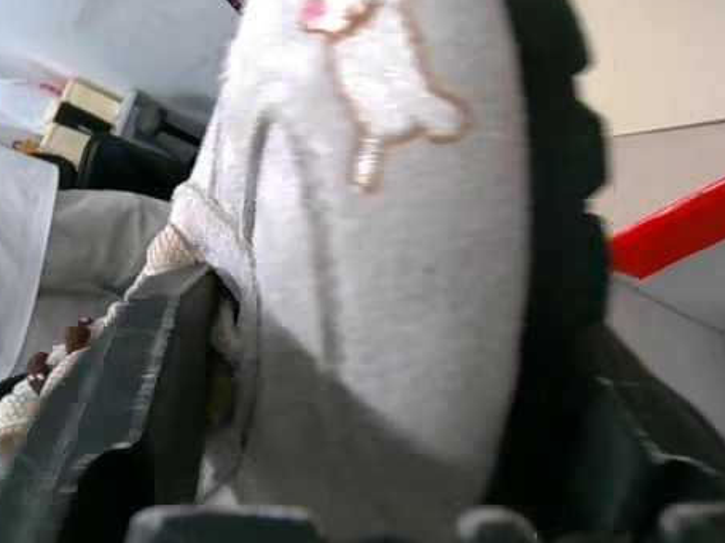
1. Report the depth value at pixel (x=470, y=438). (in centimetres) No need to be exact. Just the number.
7
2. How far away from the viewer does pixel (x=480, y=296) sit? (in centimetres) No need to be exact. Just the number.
7
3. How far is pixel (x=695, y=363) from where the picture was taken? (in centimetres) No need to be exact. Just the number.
23
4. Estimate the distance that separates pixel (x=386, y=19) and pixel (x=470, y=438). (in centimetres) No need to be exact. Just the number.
5
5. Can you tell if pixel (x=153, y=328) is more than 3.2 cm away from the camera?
Yep
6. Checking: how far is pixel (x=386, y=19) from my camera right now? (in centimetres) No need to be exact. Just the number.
7
